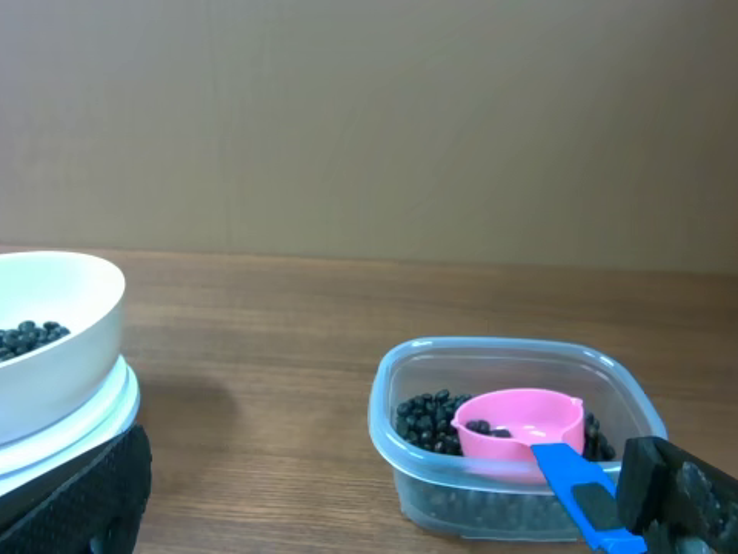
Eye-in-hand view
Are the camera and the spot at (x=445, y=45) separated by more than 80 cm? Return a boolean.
false
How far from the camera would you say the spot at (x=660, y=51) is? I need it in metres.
approximately 0.511 m
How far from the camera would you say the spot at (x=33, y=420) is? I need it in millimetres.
approximately 291 mm
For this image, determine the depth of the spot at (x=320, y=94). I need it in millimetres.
approximately 561 mm
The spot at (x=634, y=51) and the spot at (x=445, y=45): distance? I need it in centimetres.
approximately 20.2 cm
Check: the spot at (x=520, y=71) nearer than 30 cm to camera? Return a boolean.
false
